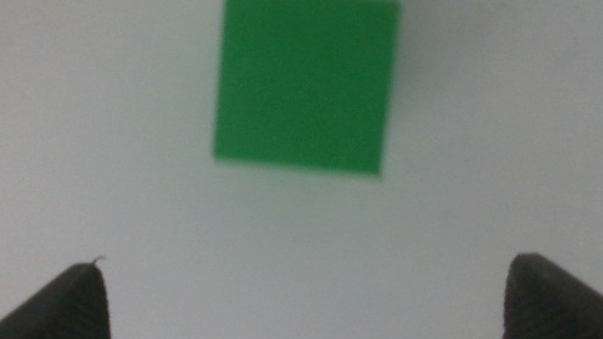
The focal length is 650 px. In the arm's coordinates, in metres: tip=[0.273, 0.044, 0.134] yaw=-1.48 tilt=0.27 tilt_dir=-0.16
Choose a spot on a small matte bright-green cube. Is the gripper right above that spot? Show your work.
Small matte bright-green cube: pixel (306, 38)
Spot straight below the gripper: (277, 184)
Gap right in the image ≈ 0.008 m
Gap up in the image ≈ 0.051 m
Image right, in the arm's axes = (cos(yaw), sin(yaw)) = (cos(-1.48), sin(-1.48)) = (0.091, -0.996)
Image up, in the arm's axes = (-sin(yaw), cos(yaw)) = (0.996, 0.091)
Move = gap right × image right + gap up × image up = 0.008 × (0.091, -0.996) + 0.051 × (0.996, 0.091) = (0.052, -0.003) m
Target = tip + move = (0.273, 0.044) + (0.052, -0.003) = (0.325, 0.041) m
Distance to move = √(0.052² + (-0.003)²) = 0.052 m
Lined up (within 0.02 m)? 0.052 ≥ 0.02, so no
